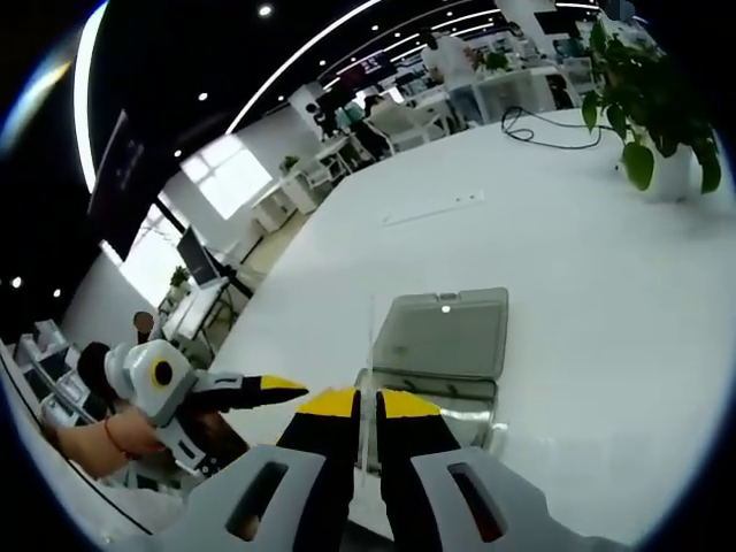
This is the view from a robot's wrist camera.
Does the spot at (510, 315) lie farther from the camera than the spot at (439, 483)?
yes
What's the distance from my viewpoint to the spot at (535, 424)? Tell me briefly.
Around 167 mm.
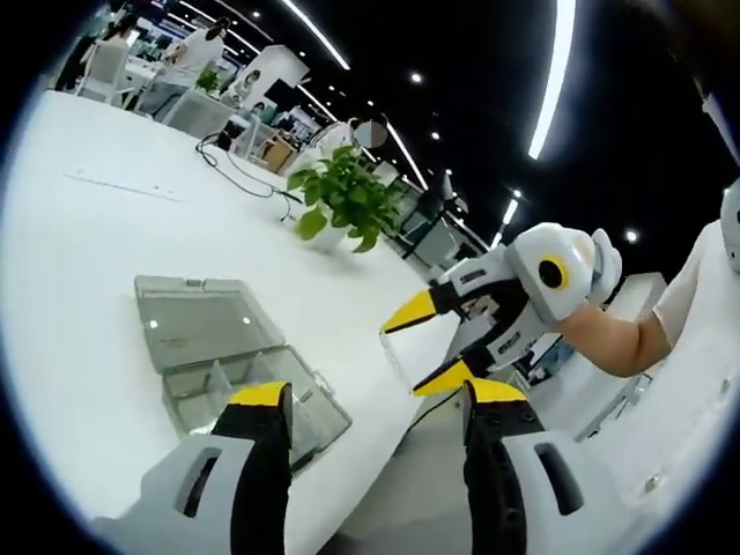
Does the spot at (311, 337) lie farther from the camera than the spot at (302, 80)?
no
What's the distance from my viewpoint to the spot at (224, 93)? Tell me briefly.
Around 2193 mm.
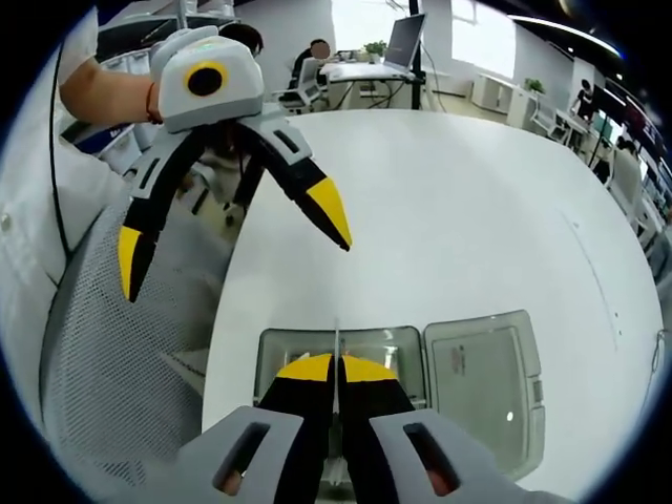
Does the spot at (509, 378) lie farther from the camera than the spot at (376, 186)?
no
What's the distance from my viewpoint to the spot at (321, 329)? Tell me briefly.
Around 198 mm.
